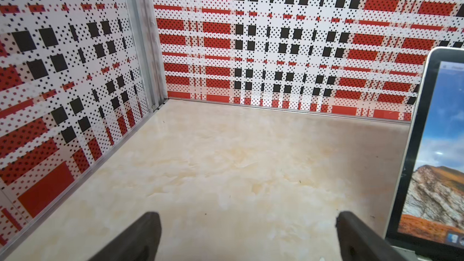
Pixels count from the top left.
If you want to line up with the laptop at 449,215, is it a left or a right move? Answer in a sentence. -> For alignment with the laptop at 449,215, the direction of travel is right.
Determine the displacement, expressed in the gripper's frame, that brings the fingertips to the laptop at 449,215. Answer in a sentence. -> The gripper should go 21.1 cm to the right, 8.5 cm down and 6.7 cm forward.
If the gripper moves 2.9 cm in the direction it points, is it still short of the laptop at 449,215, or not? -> yes
